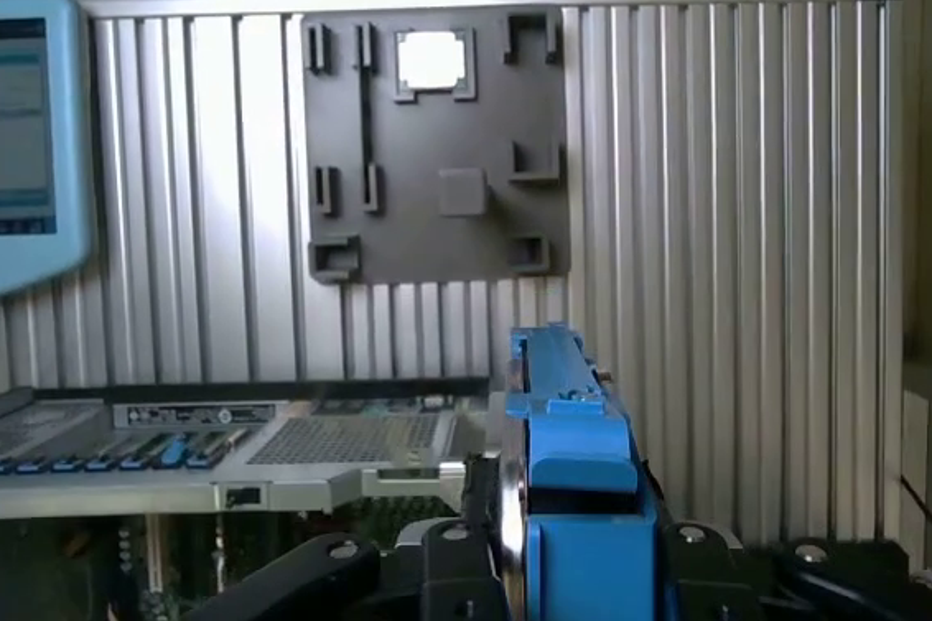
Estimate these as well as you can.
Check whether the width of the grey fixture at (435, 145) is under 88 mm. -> No.
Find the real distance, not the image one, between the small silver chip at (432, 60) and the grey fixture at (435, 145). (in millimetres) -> My estimate is 66 mm.
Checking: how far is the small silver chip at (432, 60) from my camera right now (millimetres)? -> I'd estimate 498 mm.
